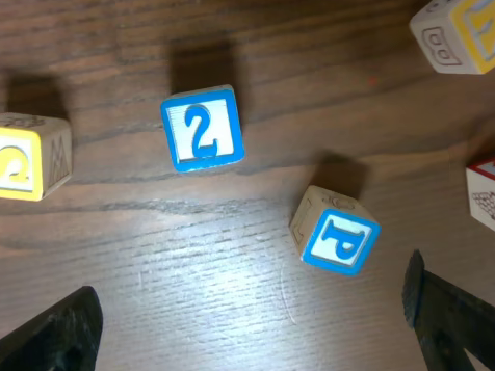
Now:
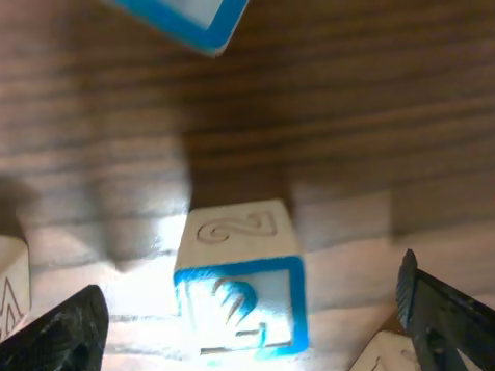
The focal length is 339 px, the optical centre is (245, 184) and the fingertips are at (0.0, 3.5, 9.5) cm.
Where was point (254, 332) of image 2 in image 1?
[210, 146]
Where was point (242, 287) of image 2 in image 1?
[201, 110]
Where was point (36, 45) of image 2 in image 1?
out of view
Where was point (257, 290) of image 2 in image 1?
[210, 113]
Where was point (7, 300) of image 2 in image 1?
[61, 153]
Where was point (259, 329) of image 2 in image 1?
[213, 144]
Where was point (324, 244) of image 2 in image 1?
[262, 117]
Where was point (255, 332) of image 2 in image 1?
[211, 146]
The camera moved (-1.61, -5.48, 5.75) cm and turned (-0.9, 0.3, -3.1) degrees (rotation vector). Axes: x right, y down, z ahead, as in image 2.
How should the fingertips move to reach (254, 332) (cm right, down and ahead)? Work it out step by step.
In image 1: (210, 146)
Lens distortion: small
With the camera's turn undone = (210, 146) rotated by (0.9, -0.3, 3.1) degrees = (210, 139)
Parallax in y = 139 - 332 = -193 px
Pixels from centre = 139 - 184 = -45 px
Depth = (focal length * move down - pixels from centre * move ahead) / parallax = (339 * (-5.48) - (-45) * 5.75) / (-193) = (-1857.72 - (-258.75)) / (-193) = -1598.97 / (-193) = 8.3 cm
Right of the camera = (x - centre x) * depth / focal length = (254 - 245) * 8.3 / 339 = 0.2 cm
Down from the camera = (y - centre y) * depth / focal length = (332 - 184) * 8.3 / 339 = 3.6 cm
Offset = (right, down, depth) - fingertips = (0.2, 3.6, 8.3) - (0.0, 3.5, 9.5) = (0.2, 0.1, -1.2) cm
Is that point where the fingertips would close? yes
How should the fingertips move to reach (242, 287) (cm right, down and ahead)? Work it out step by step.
In image 1: (201, 110)
Lens distortion: small
With the camera's turn undone = (201, 110) rotated by (0.9, -0.3, 3.1) degrees = (203, 102)
Parallax in y = 102 - 287 = -185 px
Pixels from centre = 102 - 184 = -82 px
Depth = (focal length * move down - pixels from centre * move ahead) / parallax = (339 * (-5.48) - (-82) * 5.75) / (-185) = (-1857.72 - (-471.5)) / (-185) = -1386.22 / (-185) = 7.5 cm
Right of the camera = (x - centre x) * depth / focal length = (242 - 245) * 7.5 / 339 = -0.1 cm
Down from the camera = (y - centre y) * depth / focal length = (287 - 184) * 7.5 / 339 = 2.3 cm
Offset = (right, down, depth) - fingertips = (-0.1, 2.3, 7.5) - (0.0, 3.5, 9.5) = (-0.1, -1.2, -2.0) cm
Is that point where the fingertips would close? no
